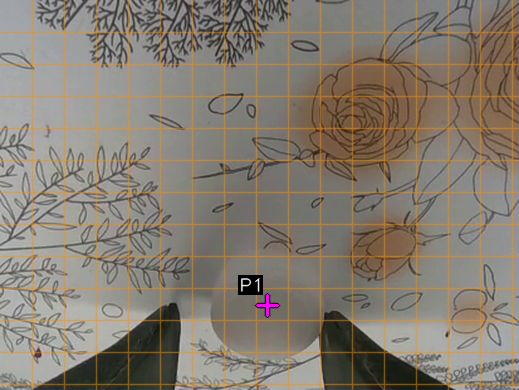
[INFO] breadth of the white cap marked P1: 3 centimeters
